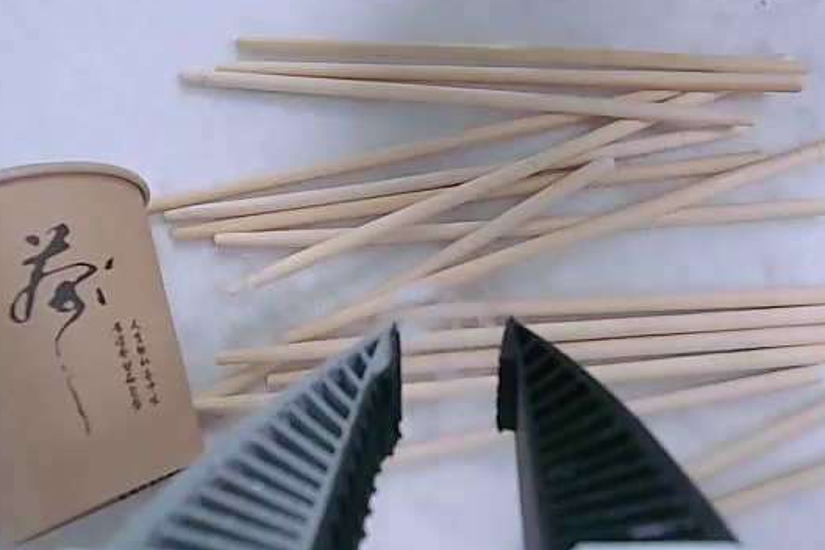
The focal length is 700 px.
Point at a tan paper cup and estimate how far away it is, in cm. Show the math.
Position in the image: (69, 402)
Endpoints: (18, 168), (92, 507)
Size in pixels = √((92 − 18)² + (507 − 168)²) = 347 px
Actual size ≈ 8.8 cm
Depth = focal length × actual size / size in pixels = 700 × 8.8 / 347 = 17.8 cm
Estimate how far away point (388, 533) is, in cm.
21.4
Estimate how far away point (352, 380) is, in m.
0.113
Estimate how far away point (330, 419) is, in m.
0.104
